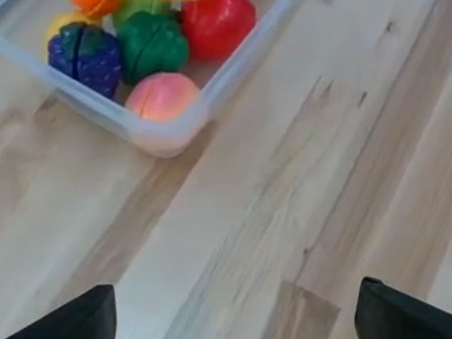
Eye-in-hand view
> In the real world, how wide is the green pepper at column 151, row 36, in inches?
About 1.6 inches
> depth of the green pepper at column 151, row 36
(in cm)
About 29.9 centimeters
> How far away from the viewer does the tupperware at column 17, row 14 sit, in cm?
About 31.3 centimeters
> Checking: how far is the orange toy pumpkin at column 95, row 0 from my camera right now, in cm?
About 31.0 centimeters
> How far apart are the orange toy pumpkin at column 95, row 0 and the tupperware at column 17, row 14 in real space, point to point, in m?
About 0.056 meters
